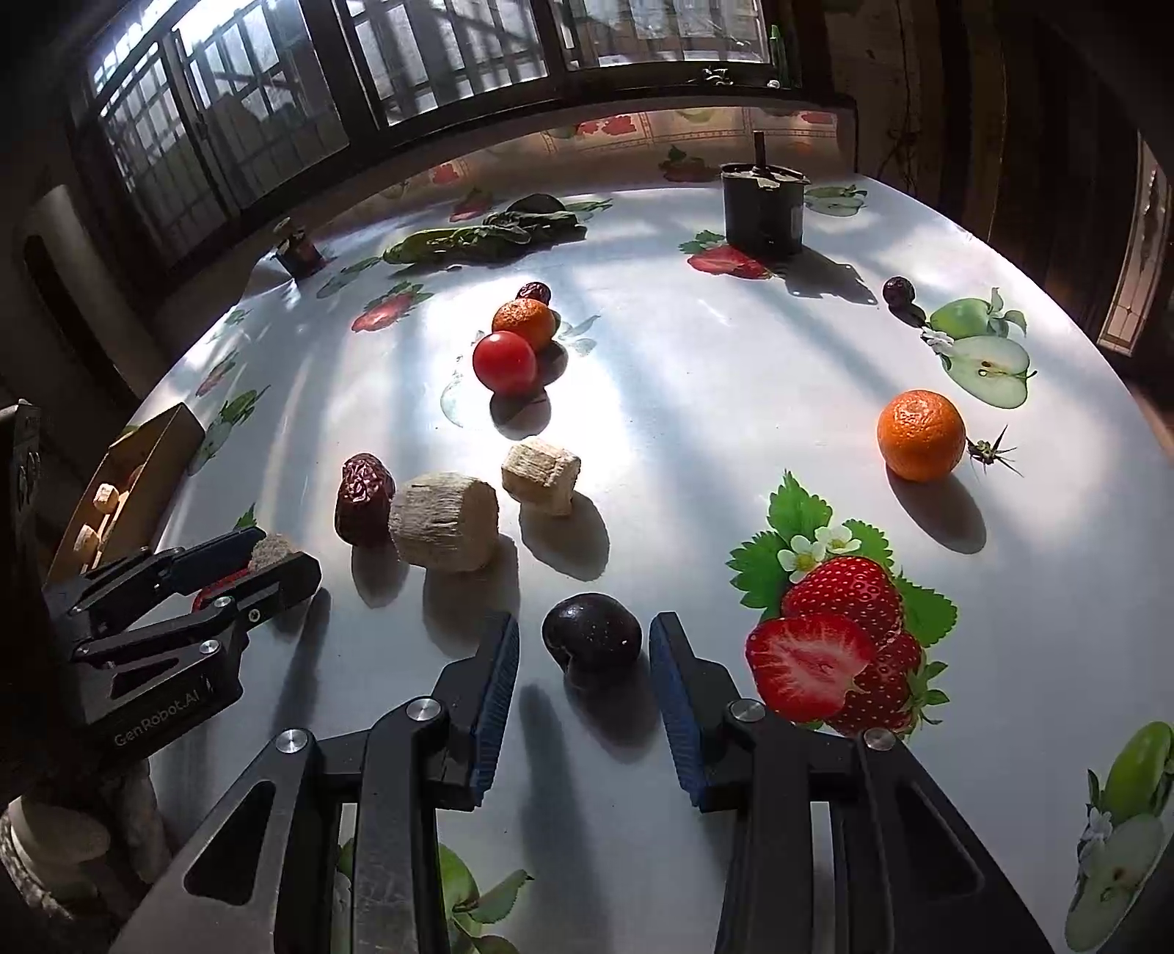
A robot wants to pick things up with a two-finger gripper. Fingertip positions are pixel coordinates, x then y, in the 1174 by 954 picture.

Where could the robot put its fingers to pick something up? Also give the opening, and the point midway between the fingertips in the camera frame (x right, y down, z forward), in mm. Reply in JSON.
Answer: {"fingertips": [[467, 363], [566, 397]], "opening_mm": 69, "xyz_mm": [-32, -60, 203]}

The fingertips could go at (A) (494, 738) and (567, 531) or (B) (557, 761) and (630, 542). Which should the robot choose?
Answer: B

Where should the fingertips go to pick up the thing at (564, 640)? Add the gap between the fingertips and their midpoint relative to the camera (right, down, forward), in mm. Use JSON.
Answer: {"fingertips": [[524, 681], [667, 602]], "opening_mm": 47, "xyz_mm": [5, 39, 124]}

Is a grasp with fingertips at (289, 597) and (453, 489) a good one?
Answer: No

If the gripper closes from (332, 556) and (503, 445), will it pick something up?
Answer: No

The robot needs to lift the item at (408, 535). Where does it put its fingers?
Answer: [[395, 603], [566, 440]]

